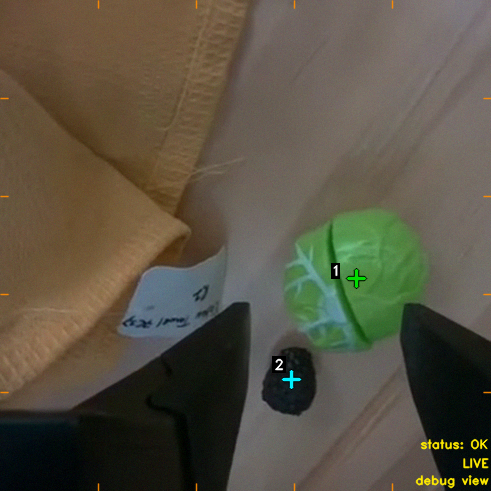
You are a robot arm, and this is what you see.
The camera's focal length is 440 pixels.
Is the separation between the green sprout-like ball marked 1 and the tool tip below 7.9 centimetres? Yes.
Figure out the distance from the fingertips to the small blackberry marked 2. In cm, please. 8.2 centimetres.
